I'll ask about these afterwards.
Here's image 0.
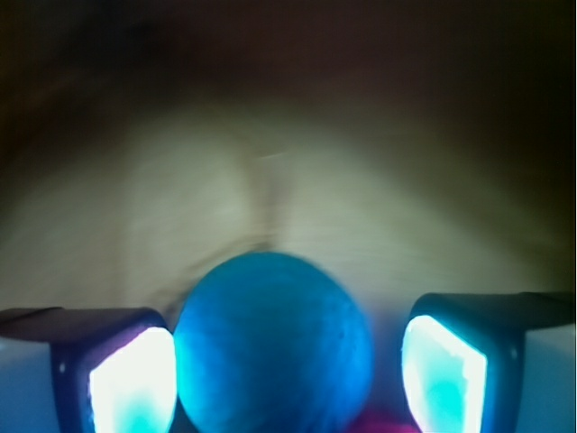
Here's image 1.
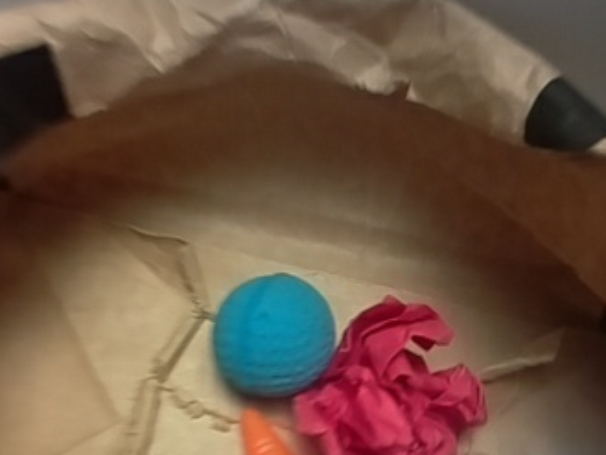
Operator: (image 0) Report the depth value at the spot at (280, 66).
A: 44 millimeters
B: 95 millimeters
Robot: B
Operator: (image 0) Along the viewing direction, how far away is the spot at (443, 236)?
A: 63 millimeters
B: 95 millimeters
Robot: B
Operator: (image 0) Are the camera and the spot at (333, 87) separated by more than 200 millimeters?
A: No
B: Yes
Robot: A
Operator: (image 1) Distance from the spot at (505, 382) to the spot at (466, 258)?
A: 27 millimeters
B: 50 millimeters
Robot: B
